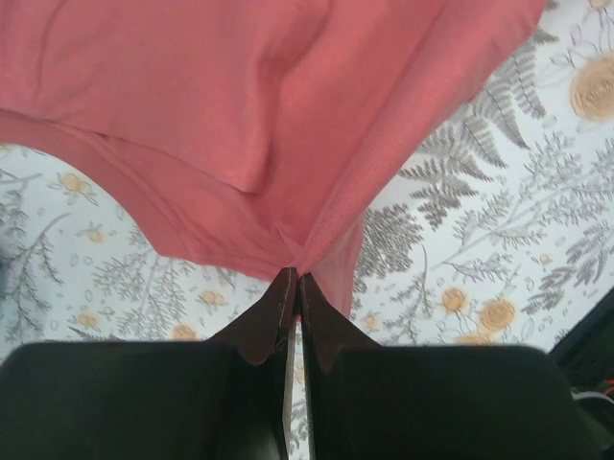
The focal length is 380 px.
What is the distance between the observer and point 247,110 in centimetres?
23.8

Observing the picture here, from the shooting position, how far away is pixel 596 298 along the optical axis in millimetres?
293

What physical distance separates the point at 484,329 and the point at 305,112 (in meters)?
0.22

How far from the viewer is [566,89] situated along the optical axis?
0.24 meters

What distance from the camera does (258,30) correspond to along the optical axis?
223 millimetres

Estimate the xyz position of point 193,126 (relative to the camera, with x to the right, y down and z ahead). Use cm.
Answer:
(-7.0, -7.1, 24.7)

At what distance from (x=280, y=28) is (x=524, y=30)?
0.14 metres

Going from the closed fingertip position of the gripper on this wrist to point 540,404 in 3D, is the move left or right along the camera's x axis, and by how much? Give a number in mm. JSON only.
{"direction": "right", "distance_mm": 21}

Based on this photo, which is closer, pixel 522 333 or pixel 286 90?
pixel 286 90

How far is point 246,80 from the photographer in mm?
232

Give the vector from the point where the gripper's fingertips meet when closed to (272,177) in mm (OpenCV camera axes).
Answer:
(-17, -56, 111)

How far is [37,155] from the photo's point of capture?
26.2 cm

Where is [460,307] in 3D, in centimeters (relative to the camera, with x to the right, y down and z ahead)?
(12.9, 5.9, 29.9)

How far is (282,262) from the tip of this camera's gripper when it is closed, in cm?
13.0

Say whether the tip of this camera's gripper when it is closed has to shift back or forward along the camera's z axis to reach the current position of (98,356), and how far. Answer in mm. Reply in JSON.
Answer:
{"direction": "back", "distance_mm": 117}

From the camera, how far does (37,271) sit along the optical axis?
29.4cm

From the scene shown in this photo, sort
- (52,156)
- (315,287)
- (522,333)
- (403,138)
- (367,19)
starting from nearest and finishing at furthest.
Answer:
(315,287) → (403,138) → (367,19) → (52,156) → (522,333)

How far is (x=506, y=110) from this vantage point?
246 mm

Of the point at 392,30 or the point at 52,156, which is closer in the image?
the point at 392,30

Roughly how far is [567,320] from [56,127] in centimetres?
40.7

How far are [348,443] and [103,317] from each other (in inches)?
12.92

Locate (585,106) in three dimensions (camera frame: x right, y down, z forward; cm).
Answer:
(18.8, -8.3, 24.4)

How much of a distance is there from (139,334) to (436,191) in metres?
0.26

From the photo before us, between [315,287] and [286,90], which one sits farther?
[286,90]

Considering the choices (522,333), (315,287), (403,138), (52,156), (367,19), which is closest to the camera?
(315,287)

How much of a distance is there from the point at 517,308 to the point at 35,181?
0.38 metres

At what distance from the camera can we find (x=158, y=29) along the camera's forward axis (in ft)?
0.74
